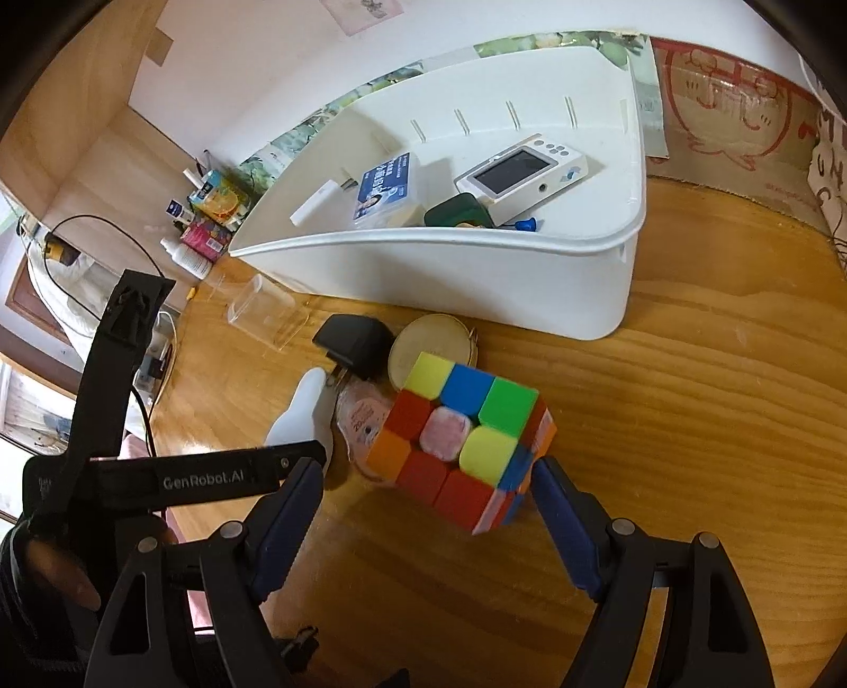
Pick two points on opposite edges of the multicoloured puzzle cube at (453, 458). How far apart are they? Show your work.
Physical size ≈ 5.2 cm
Edges: (429, 504), (497, 377)
Size in the image = √((497 - 429)² + (504 - 377)²) = 144 px
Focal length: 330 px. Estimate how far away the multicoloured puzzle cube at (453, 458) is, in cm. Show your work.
Depth = focal length · physical size / size in the image = 330 · 5.2 / 144 = 11.9 cm
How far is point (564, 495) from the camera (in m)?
0.087
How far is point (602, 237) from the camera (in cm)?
8.0
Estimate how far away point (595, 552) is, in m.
0.064
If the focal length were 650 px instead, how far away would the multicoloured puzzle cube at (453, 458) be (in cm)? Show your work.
Depth = focal length · physical size / size in the image = 650 · 5.2 / 144 = 23.5 cm
